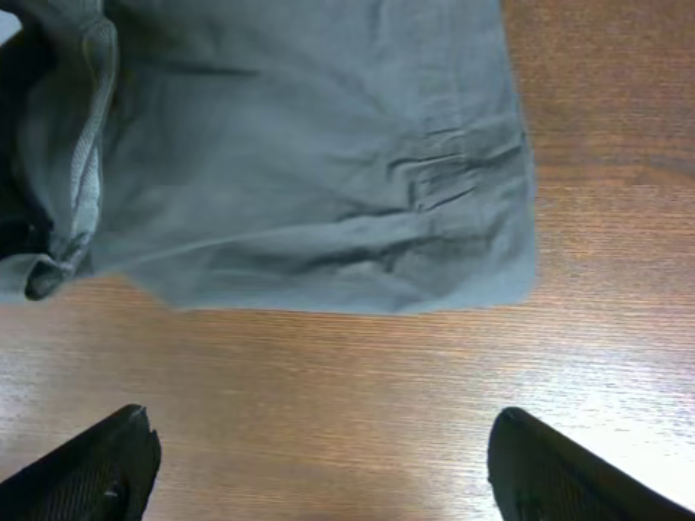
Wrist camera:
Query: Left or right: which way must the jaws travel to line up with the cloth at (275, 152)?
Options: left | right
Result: left
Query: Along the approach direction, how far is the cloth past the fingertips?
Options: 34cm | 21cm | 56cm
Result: 21cm
